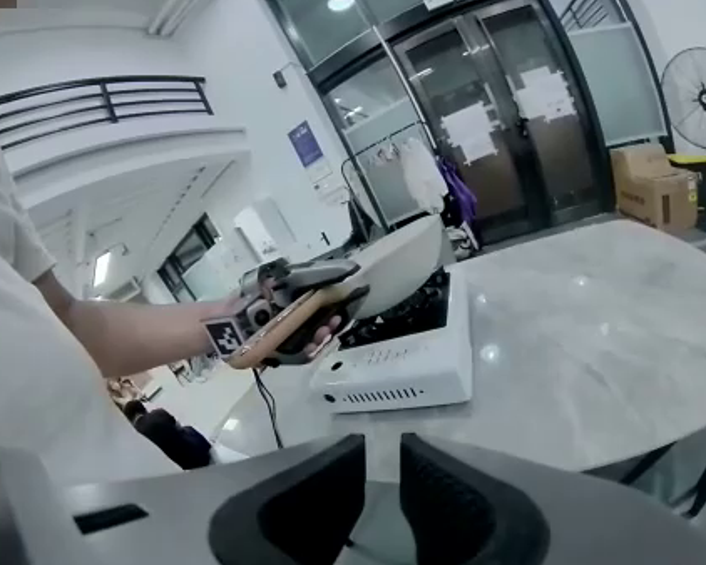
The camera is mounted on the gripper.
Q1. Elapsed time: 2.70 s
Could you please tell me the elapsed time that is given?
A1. 2.70 s

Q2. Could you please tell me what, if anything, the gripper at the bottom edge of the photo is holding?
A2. The gripper at the bottom edge is not holding anything.

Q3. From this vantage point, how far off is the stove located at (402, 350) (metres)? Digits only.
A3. 0.36

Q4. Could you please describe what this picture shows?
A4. A person wearing a device on their hand holds a wooden-handled object with a broad pale end over a white tabletop appliance, in a bright room with glass doors, cardboard boxes and a fan in the background.

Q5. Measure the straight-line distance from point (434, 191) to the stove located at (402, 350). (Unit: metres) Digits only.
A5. 2.32

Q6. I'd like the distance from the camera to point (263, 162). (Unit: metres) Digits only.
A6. 3.13

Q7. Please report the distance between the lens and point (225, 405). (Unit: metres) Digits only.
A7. 2.62

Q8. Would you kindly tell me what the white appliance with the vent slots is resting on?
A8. It is resting on the pale, marbled table.

